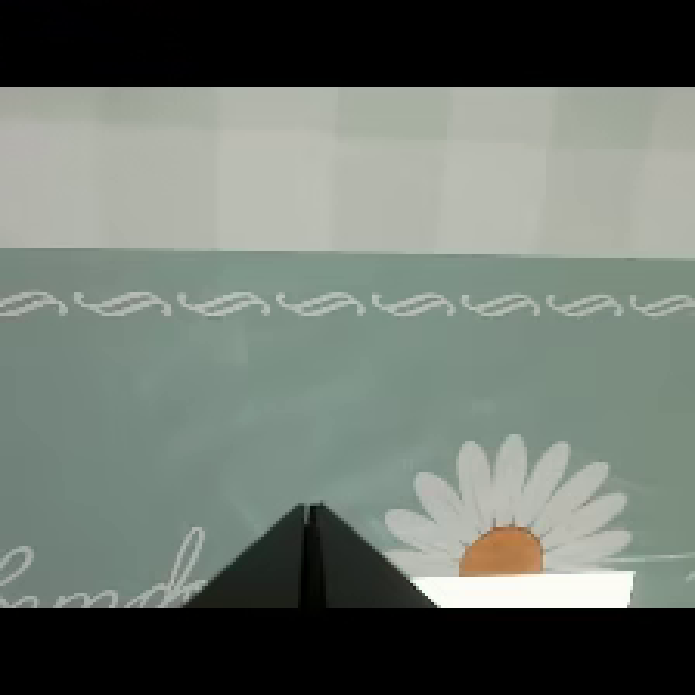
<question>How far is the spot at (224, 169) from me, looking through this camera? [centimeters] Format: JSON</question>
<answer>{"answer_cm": 25.4}</answer>
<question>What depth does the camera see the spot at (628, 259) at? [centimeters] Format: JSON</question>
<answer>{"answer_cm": 29.5}</answer>
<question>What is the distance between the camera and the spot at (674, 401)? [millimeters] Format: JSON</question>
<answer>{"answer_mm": 321}</answer>
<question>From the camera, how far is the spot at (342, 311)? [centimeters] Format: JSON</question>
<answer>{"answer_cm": 28.0}</answer>
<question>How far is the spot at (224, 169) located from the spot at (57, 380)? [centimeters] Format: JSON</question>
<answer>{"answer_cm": 10.0}</answer>
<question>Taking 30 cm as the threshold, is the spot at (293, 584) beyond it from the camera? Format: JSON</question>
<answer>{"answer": false}</answer>
